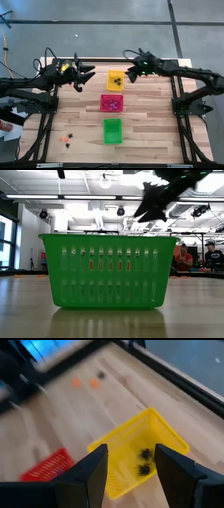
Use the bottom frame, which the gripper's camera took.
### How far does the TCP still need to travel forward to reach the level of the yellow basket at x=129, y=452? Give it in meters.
roughly 0.186 meters

